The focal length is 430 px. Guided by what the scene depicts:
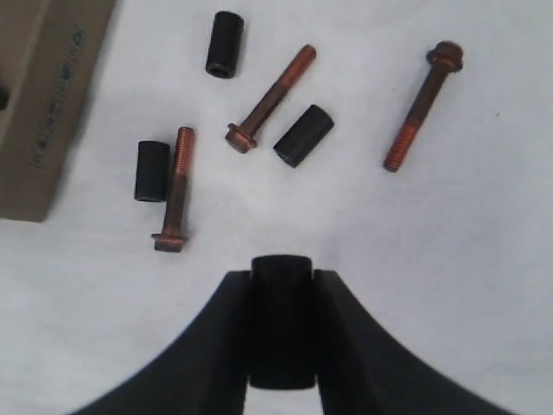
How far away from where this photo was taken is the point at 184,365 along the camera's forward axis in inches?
2.86

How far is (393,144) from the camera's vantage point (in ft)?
0.778

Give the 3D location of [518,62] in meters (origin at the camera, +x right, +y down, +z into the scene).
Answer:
(0.133, -0.070, 0.238)

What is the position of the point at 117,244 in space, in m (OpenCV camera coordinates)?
(-0.096, 0.033, 0.256)

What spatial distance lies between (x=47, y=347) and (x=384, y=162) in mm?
223

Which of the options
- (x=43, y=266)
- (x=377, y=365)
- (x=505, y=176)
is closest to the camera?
(x=377, y=365)

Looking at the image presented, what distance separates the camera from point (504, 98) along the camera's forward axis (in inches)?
9.33

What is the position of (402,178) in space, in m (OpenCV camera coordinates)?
(0.070, -0.006, 0.240)

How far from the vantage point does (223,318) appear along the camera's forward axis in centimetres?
8.9

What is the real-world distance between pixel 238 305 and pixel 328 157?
0.163 meters

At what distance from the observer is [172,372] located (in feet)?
0.231

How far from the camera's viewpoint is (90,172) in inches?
10.36

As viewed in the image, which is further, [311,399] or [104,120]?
[104,120]

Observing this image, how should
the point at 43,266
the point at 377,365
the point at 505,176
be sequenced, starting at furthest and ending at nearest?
the point at 43,266 → the point at 505,176 → the point at 377,365

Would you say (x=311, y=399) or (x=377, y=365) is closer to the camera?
(x=377, y=365)

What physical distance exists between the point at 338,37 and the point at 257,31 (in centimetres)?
4.9

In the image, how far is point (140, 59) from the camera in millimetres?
268

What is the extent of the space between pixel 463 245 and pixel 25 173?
241 millimetres

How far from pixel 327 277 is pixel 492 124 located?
175 millimetres

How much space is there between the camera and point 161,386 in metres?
0.066

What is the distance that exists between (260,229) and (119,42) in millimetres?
148

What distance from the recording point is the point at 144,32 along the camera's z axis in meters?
0.269

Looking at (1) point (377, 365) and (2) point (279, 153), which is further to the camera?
(2) point (279, 153)
